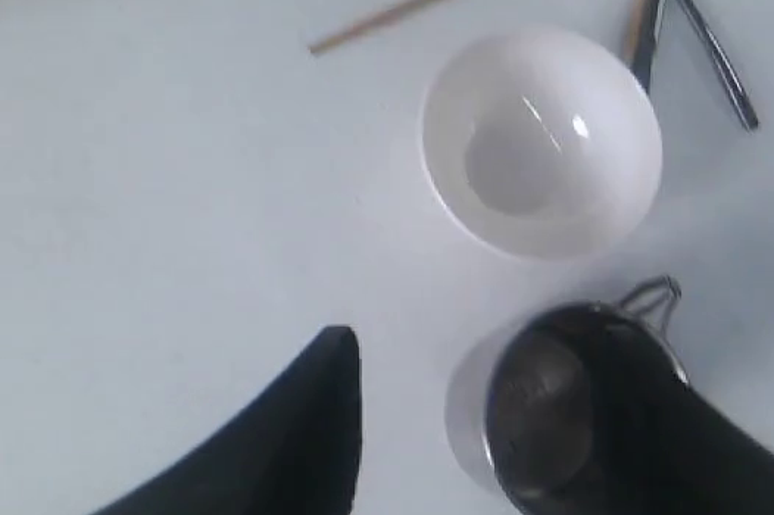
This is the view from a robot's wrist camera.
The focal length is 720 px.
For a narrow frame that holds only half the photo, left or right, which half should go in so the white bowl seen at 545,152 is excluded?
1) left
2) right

1) left

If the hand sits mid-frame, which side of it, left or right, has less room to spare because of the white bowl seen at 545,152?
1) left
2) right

2) right

